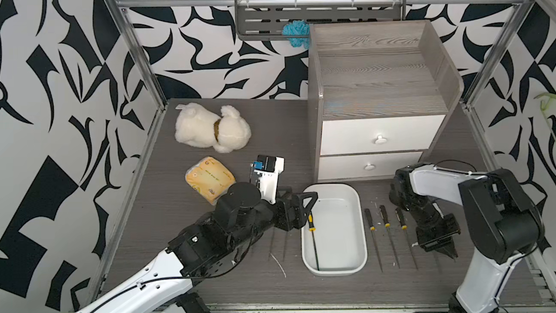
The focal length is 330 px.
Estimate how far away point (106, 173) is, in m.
0.935
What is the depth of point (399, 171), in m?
0.756
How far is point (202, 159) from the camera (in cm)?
101.1
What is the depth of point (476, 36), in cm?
106.6
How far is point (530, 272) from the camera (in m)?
0.849
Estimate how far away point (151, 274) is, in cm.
48.2
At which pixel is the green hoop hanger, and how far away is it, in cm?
(547, 97), 85.5 cm
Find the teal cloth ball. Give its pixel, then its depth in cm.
(298, 32), 92.1 cm
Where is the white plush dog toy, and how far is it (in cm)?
(196, 126), 99.9 cm
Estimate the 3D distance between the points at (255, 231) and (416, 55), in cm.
64.5
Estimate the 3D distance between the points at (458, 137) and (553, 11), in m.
0.459
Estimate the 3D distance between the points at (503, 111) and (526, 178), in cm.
24.2
